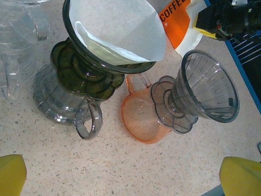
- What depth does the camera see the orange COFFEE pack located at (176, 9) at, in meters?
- The orange COFFEE pack located at (176, 9) sits about 0.513 meters away.
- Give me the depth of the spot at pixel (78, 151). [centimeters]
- The camera is 29.9 centimeters from the spot at pixel (78, 151).
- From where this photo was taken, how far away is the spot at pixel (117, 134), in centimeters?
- That's 34.8 centimeters.
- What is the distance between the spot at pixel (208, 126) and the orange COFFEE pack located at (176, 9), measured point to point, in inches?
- 12.2 inches
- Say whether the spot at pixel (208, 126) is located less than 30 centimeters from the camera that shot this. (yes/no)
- No
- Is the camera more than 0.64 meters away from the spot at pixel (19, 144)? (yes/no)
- No
